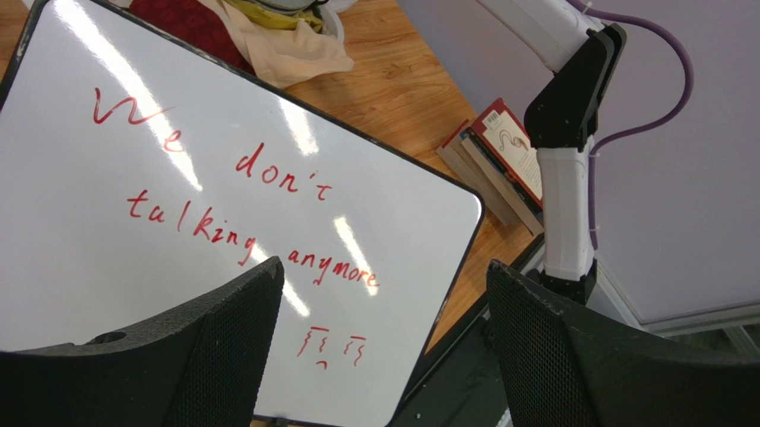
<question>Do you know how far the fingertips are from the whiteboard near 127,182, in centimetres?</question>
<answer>25.7 cm</answer>
